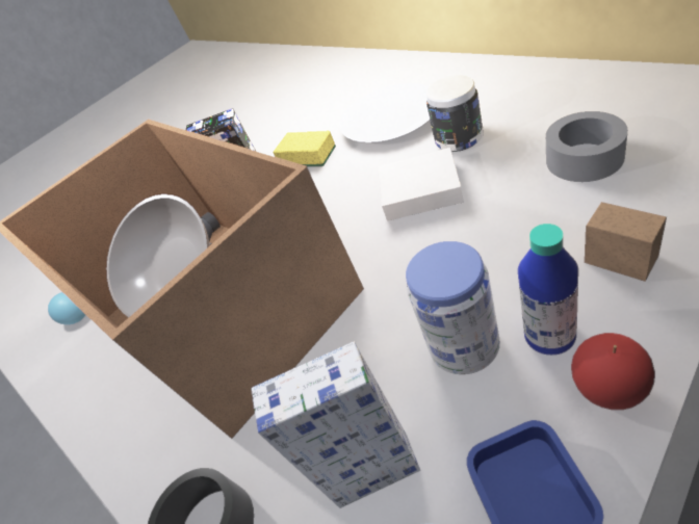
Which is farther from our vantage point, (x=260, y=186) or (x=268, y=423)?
(x=260, y=186)

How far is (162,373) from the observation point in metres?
0.493

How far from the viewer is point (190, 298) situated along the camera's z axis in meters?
0.489

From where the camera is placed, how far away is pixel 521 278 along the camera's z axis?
469 mm

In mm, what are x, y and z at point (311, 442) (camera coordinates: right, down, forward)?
(-30, 148, 396)

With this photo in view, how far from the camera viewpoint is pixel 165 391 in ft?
2.233

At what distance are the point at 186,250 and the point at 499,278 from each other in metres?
0.404

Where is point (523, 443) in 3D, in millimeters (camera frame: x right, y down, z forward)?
(177, 183, 473)

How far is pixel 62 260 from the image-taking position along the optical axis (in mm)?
752

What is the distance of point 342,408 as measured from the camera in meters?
0.377

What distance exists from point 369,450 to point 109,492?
14.39 inches

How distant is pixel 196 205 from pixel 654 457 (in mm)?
770

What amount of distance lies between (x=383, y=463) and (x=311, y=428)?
4.47 inches

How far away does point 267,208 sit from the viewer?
0.521m

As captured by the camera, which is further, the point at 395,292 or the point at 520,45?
the point at 520,45

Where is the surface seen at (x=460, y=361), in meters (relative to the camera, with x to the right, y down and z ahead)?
(0.123, 0.110, 0.522)

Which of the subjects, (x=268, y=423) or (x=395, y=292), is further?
(x=395, y=292)

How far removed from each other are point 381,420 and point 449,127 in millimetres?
556

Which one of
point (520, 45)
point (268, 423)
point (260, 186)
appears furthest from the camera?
point (520, 45)

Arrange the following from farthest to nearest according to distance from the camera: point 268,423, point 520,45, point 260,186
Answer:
point 520,45, point 260,186, point 268,423

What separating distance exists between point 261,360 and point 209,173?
1.040 feet

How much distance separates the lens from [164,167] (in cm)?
81.6

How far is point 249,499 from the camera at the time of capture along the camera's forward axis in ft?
1.731
